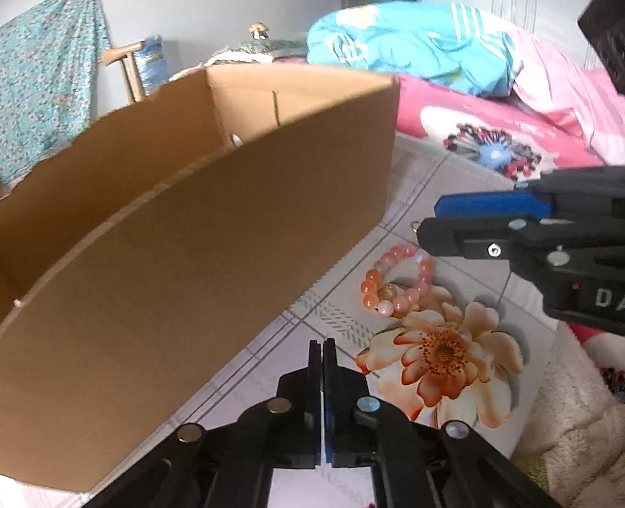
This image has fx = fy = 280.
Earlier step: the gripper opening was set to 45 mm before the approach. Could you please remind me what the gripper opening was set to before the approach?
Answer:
The gripper opening was set to 45 mm before the approach.
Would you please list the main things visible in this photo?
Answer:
The photo shows a cardboard box, a beaded bracelet, black gripper parts, a surface with a flower print, and colourful fabrics in the background.
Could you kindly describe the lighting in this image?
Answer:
The scene is brightly lit overall, with soft shadows on the side of the box facing the camera.
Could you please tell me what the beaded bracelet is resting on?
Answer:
The beaded bracelet is resting on a pale surface with a printed line-and-flower pattern.
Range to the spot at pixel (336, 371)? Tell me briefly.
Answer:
About 4 inches.
